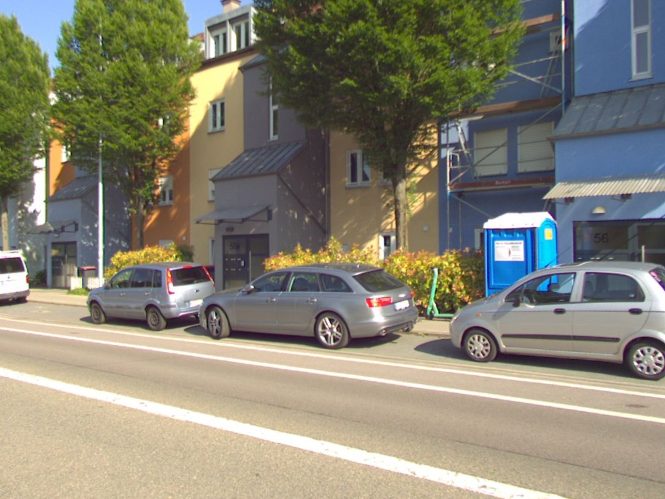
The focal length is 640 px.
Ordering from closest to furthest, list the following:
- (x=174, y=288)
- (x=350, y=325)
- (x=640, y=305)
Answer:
(x=640, y=305) → (x=350, y=325) → (x=174, y=288)

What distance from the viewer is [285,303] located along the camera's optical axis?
12228 millimetres

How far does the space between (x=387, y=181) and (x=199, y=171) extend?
419 inches

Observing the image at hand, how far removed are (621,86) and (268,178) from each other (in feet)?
32.5

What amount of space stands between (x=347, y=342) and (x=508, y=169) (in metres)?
8.92

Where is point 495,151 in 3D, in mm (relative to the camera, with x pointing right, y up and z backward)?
(4496, 2681, -18538)

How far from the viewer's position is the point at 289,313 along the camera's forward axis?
12.2 m

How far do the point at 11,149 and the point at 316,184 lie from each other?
15.7 meters

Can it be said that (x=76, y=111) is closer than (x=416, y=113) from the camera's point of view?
No

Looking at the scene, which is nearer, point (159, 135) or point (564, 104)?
point (564, 104)

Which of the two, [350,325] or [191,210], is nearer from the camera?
[350,325]

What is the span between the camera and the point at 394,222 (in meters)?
20.4

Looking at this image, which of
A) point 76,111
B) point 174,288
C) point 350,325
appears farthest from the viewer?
point 76,111

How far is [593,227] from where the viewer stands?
14.6m

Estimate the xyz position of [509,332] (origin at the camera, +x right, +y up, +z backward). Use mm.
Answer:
(2633, -1219, -10054)

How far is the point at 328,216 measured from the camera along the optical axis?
21812 millimetres

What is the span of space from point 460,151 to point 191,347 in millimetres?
10428

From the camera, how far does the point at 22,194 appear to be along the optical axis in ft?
99.8

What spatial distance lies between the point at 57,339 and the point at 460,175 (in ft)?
38.8

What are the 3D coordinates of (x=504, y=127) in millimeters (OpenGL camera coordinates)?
(4697, 3292, -18372)

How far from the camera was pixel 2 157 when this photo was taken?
27694 mm

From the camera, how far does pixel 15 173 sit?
92.3ft

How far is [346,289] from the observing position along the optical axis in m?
12.0
